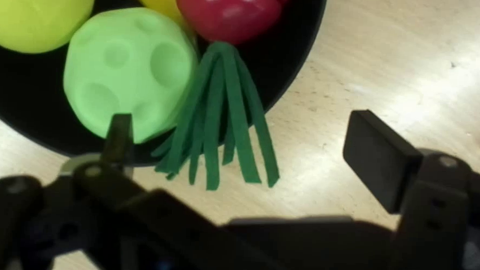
> What gripper opening do I need for the dimpled light green ball at (129, 70)? Roughly is fine. Reply in plain English.
I'd say 55 mm.
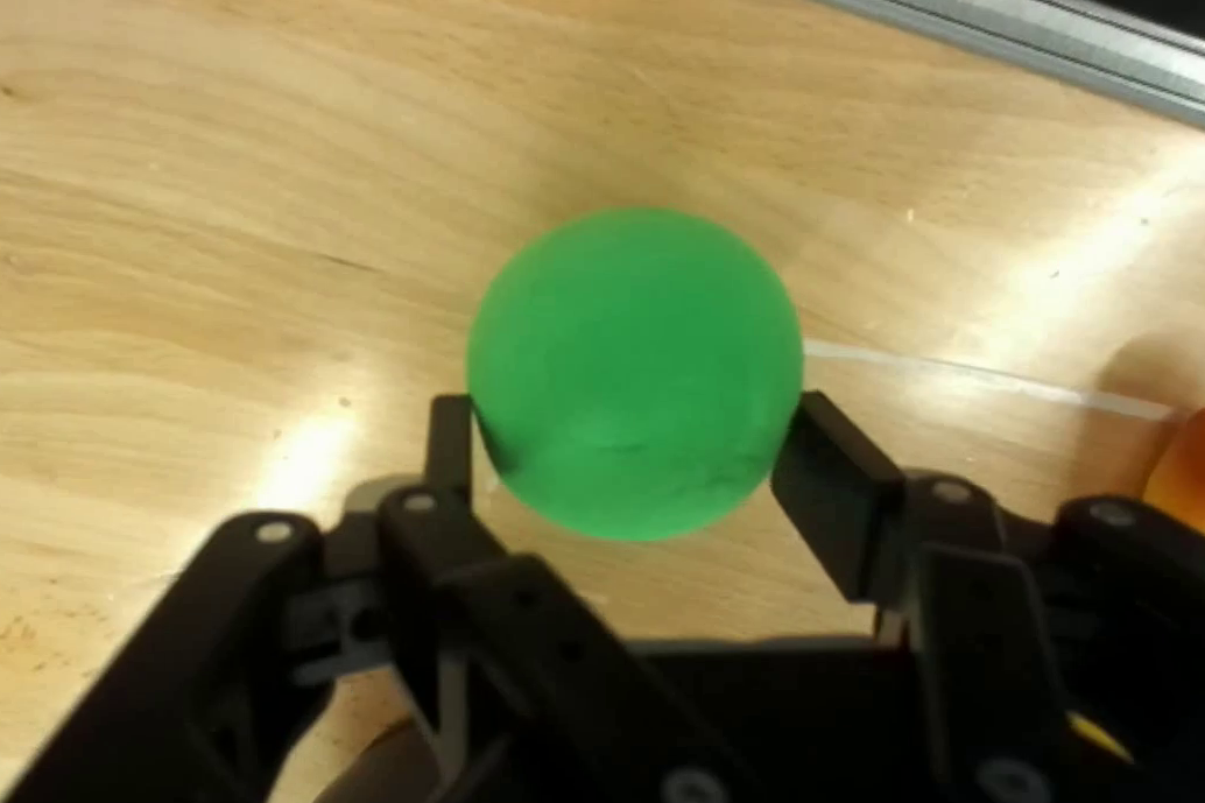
> What gripper opening do I need for the green ball? Roughly is fine. Reply in plain English.
I'd say 58 mm.
